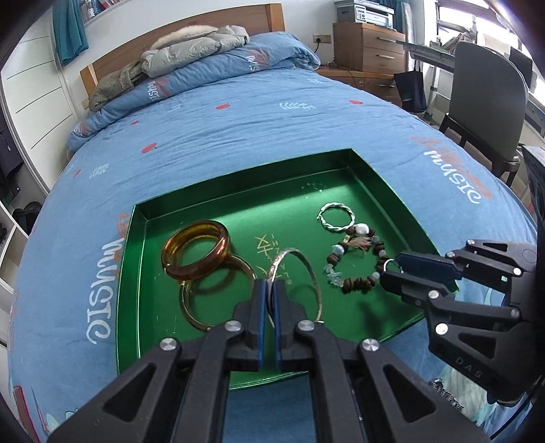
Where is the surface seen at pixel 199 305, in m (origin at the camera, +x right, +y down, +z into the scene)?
(-0.065, 0.070, 0.176)

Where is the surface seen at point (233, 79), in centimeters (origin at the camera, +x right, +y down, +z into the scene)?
(-18.2, -75.3, 84.0)

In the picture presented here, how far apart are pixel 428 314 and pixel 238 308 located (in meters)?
0.109

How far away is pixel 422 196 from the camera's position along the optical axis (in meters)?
0.232

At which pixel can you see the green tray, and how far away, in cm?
(143,218), 24.4 cm

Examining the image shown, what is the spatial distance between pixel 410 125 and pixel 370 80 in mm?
1252

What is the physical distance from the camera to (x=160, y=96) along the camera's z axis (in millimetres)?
809

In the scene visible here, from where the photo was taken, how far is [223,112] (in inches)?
19.51

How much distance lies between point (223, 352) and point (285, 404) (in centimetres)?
11.0

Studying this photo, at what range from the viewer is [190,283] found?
18.7 cm

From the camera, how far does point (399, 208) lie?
0.191 meters

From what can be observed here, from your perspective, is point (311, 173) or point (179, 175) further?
point (179, 175)

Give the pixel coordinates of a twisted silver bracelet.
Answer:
[336,218]

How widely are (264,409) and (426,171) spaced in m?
0.382

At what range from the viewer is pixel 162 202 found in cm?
24.0

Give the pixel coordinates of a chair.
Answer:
[487, 112]

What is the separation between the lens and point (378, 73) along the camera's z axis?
112.7 cm

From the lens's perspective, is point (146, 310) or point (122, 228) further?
point (122, 228)

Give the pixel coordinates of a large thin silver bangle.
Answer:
(315, 279)

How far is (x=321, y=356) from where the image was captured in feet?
0.205

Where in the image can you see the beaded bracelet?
(354,266)

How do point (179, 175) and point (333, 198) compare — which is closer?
point (333, 198)
